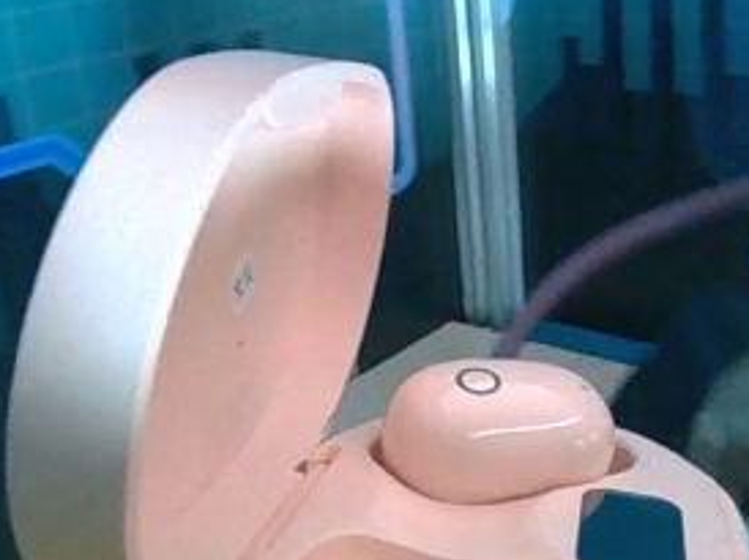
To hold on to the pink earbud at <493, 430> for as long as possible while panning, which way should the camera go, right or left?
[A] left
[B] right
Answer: B
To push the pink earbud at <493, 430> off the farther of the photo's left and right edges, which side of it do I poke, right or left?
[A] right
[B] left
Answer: A
